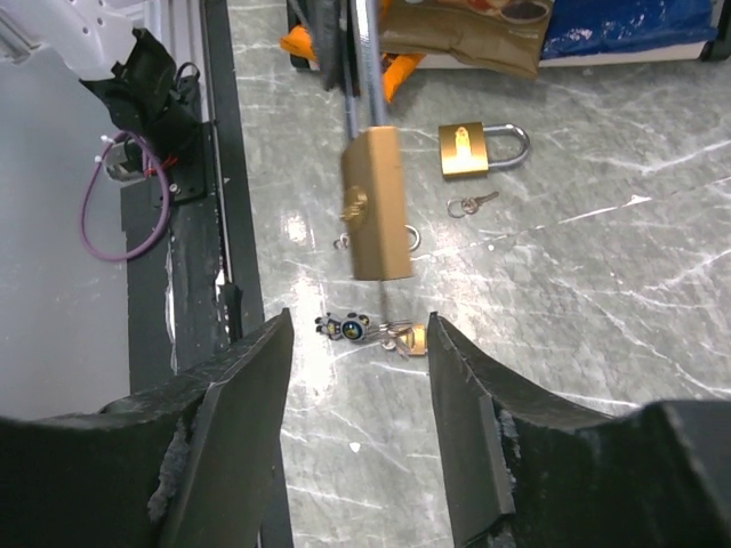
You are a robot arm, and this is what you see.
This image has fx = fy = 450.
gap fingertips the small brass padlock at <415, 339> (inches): 11.9
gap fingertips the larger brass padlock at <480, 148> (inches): 15.9
